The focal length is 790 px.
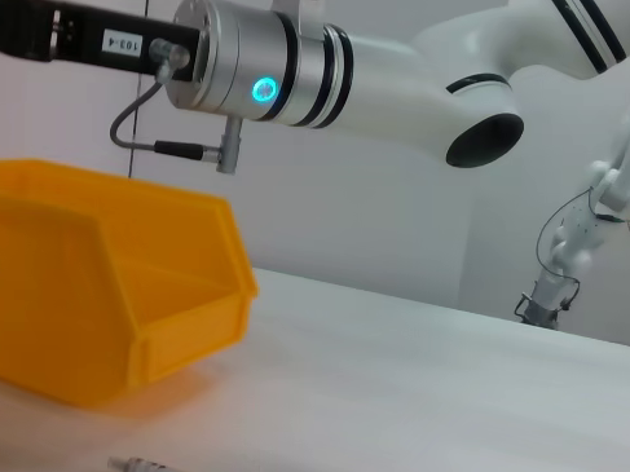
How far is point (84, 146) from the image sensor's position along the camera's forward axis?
838 millimetres

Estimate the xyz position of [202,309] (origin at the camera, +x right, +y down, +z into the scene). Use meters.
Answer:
(-0.070, 0.046, 0.491)

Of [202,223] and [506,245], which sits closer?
[202,223]

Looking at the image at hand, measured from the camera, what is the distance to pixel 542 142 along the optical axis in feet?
8.359

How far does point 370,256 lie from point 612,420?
361 mm

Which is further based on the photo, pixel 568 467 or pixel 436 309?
pixel 436 309

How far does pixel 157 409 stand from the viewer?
1.597 ft

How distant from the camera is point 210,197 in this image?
55.5 centimetres

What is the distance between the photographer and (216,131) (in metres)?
0.907

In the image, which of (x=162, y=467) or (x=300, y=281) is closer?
(x=162, y=467)

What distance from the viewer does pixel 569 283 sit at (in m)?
1.955

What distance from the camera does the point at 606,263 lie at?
249.4 centimetres

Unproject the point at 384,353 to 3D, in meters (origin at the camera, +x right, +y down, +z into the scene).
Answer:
(0.057, 0.096, 0.650)

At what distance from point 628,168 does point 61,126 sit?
146.8 cm

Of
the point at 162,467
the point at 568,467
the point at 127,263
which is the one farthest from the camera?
the point at 127,263

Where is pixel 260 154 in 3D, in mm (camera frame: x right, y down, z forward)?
(-62, -94, 899)

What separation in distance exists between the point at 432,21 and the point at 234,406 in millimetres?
508

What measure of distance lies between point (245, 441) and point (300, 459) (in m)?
0.036

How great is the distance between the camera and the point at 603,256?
249.5cm

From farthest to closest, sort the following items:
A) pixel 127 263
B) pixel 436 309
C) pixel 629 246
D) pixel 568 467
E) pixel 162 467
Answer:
1. pixel 629 246
2. pixel 436 309
3. pixel 127 263
4. pixel 568 467
5. pixel 162 467

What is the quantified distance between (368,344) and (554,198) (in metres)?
2.059

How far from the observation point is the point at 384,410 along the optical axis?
533 millimetres

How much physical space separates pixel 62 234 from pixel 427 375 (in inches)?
12.03
